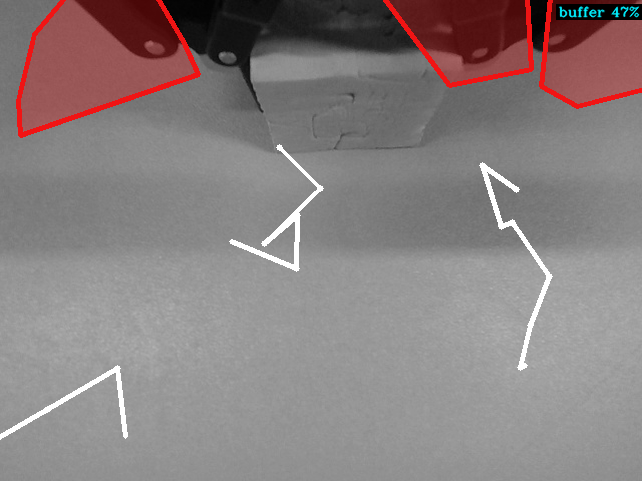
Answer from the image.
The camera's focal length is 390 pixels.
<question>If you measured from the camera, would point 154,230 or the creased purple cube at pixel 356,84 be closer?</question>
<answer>The creased purple cube at pixel 356,84</answer>
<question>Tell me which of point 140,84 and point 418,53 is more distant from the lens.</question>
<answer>Point 140,84</answer>
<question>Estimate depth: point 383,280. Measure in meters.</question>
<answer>0.162 m</answer>
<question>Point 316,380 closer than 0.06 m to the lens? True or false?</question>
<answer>False</answer>
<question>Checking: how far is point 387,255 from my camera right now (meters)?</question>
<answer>0.163 m</answer>
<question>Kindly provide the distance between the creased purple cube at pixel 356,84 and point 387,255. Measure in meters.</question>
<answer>0.074 m</answer>
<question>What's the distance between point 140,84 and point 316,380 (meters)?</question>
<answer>0.146 m</answer>
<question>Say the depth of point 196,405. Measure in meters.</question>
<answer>0.153 m</answer>
